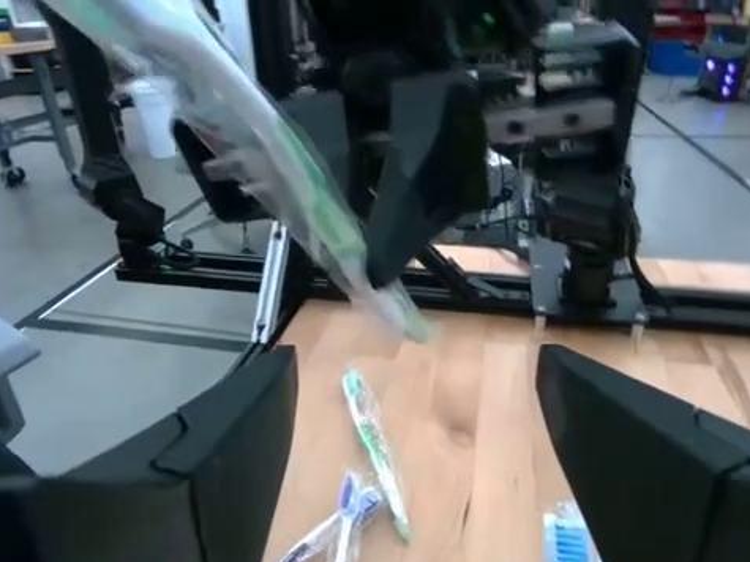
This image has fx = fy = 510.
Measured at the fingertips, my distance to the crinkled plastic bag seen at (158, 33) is 0.084 meters.
